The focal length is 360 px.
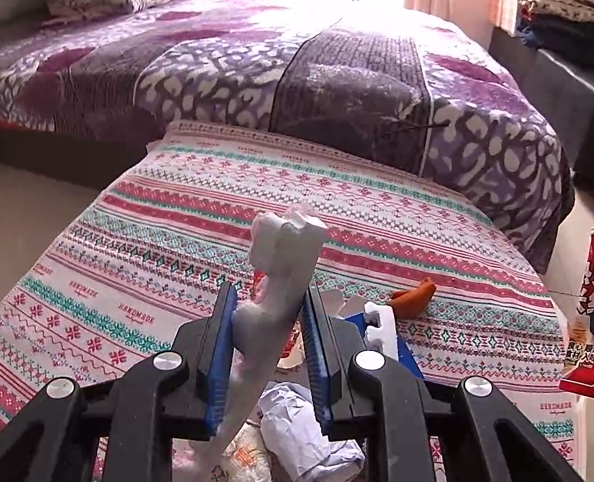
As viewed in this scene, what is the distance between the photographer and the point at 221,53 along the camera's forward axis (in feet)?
2.09

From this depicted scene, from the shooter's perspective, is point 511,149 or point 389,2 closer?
point 511,149

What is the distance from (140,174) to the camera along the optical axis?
460 mm

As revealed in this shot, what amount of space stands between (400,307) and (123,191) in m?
0.37

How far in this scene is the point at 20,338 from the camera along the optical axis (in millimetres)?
264

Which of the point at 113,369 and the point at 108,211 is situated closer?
the point at 113,369

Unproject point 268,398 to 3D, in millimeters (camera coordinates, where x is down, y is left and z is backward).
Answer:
(111, 18, -234)

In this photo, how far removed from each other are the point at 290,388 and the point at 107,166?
2.336 ft

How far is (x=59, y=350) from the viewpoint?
0.27 m

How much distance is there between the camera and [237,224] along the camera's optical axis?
0.41 m

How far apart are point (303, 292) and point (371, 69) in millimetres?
606

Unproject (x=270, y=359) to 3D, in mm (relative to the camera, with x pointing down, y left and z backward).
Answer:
(40, 8, -114)

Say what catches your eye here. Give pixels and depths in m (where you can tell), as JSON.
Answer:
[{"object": "white foam strip", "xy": [275, 280], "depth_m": 0.104}, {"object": "blue box", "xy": [405, 358]}, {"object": "orange scrap", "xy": [414, 300], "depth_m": 0.327}, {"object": "purple bed", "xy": [275, 73], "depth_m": 0.571}, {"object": "patterned tablecloth", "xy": [171, 263], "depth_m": 0.361}]

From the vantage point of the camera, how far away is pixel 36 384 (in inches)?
9.38

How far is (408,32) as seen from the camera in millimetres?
968

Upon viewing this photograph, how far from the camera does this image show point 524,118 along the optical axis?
0.53 m

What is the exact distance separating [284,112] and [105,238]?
34.7 cm

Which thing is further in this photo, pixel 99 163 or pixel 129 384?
pixel 99 163
